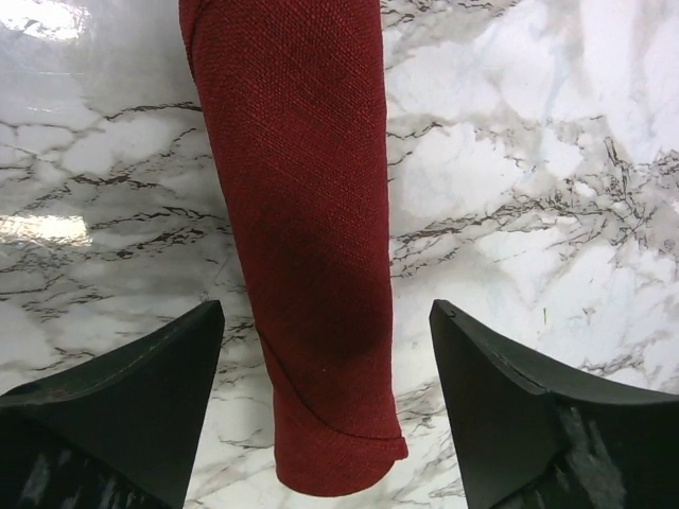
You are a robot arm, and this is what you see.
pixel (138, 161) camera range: 136 mm
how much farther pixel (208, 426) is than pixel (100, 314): 39 mm
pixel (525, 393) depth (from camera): 73 mm
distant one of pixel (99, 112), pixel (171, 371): pixel (99, 112)
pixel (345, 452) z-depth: 161 mm
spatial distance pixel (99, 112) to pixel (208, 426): 139 mm
